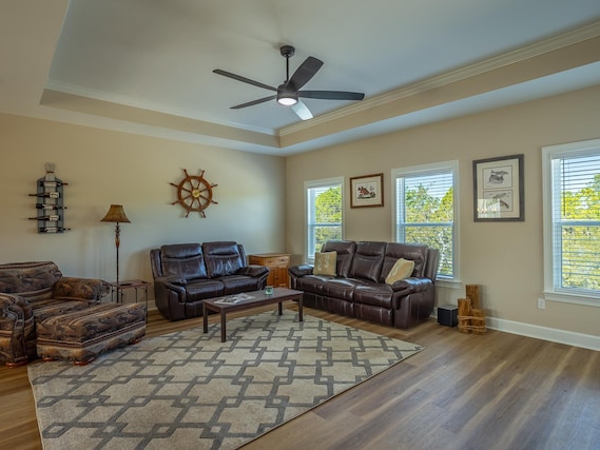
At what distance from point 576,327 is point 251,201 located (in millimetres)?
5272

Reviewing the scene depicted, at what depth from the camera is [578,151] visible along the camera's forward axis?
356cm

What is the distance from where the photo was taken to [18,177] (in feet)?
14.7

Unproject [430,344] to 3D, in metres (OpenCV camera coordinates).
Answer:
(1.42, 1.29, 3.69)

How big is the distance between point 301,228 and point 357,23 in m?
4.48

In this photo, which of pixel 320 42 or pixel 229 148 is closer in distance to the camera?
pixel 320 42

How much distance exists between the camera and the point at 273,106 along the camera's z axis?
5038 millimetres

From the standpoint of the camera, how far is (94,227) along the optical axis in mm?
5037

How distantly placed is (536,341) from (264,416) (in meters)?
3.14

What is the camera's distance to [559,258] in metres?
3.74

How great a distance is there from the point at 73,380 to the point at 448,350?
3457mm

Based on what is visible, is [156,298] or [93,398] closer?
[93,398]

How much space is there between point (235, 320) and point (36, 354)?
2078 millimetres

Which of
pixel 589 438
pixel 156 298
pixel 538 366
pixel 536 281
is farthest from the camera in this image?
pixel 156 298

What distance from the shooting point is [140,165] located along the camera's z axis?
5449 mm

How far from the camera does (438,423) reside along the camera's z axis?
226 centimetres

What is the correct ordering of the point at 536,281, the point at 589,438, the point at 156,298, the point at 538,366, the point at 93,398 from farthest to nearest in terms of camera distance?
1. the point at 156,298
2. the point at 536,281
3. the point at 538,366
4. the point at 93,398
5. the point at 589,438

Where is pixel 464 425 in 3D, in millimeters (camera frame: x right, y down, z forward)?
(1082, 1315, 2223)

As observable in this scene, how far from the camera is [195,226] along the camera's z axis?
6.03 meters

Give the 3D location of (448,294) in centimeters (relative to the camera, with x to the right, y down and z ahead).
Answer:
(206, 96, 470)

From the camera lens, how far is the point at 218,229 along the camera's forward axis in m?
6.32

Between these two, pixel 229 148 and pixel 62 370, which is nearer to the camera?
pixel 62 370

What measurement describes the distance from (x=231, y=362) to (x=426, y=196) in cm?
354
